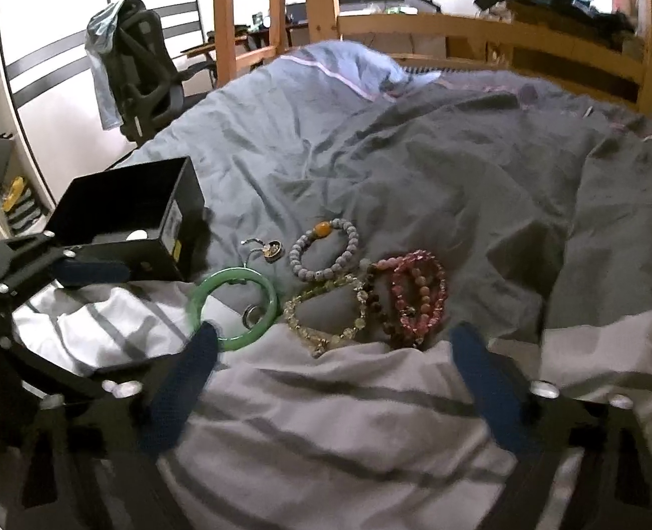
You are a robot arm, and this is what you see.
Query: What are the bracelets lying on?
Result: The grey bedding
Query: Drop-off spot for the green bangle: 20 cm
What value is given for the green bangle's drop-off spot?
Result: 20 cm
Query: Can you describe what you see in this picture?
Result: Several beaded bracelets, a green bangle and an open black box lie on a bed with grey bedding, with gripper jaws in the foreground and a desk chair in the background.
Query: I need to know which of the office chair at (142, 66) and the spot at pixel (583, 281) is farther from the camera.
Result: Farther: the office chair at (142, 66)
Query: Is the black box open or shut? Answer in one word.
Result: Open
